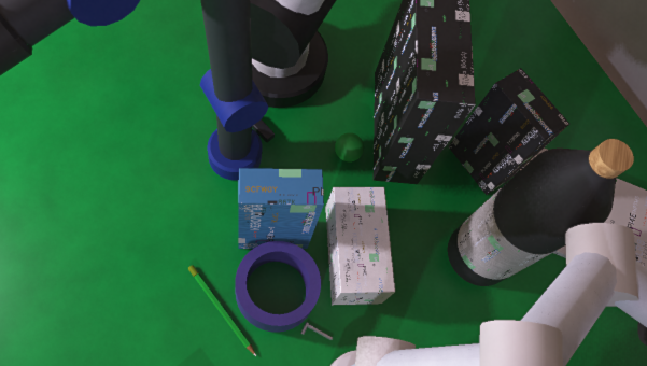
How much distance separates the camera from the box at (423, 76)?
[A] 1.185 m
[B] 2.224 m
[C] 0.632 m
-> C
How much distance separates the camera from the bottle at (537, 211)?
[A] 0.285 m
[B] 0.575 m
-> B
How much distance separates the camera from the spot at pixel (265, 261)?
[A] 0.450 m
[B] 0.748 m
[C] 0.271 m
[D] 1.241 m
-> B
How much distance separates the camera from the spot at pixel (460, 170)?
[A] 0.847 m
[B] 1.673 m
-> A
How much distance separates the camera from the spot at pixel (59, 47)?
[A] 0.839 m
[B] 1.832 m
-> A
